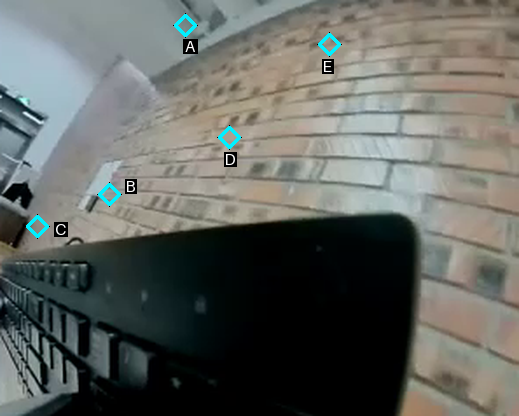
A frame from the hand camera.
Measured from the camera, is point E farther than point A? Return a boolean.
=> false
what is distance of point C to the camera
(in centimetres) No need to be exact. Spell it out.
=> one hundred seventy-nine centimetres
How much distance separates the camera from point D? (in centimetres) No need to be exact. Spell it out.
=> seventy-seven centimetres
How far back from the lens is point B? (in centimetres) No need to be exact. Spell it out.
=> one hundred nine centimetres
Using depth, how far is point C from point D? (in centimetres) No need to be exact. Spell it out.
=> two hundred thirteen centimetres
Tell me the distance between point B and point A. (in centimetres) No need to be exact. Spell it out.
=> one hundred thirty-four centimetres
